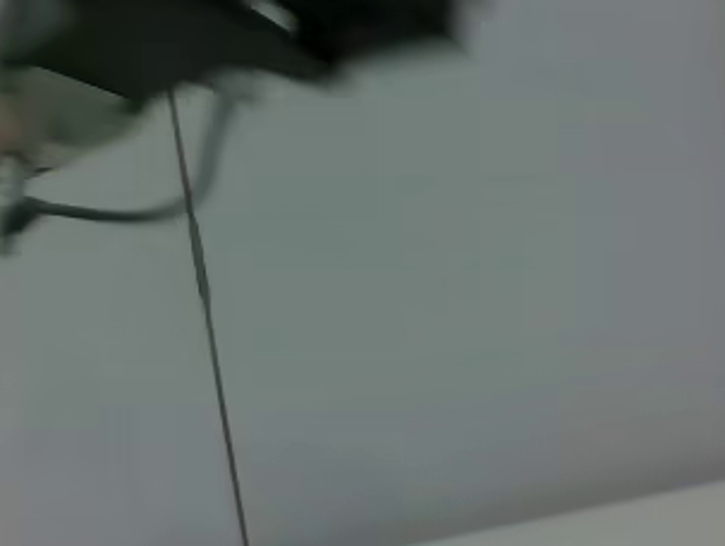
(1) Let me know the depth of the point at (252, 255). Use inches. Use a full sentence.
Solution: From the viewpoint of this photo, the point at (252, 255) is 32.4 inches away.
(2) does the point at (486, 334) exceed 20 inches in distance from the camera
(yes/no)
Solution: Yes.
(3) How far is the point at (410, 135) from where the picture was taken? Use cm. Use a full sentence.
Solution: The point at (410, 135) lies at roughly 83.8 centimetres from the camera.
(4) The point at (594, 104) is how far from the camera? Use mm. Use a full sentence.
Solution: The point at (594, 104) sits 864 millimetres from the camera.
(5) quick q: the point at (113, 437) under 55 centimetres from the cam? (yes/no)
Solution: No.
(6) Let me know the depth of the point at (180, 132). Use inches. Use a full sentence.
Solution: The point at (180, 132) appears at a camera distance of 31.7 inches.
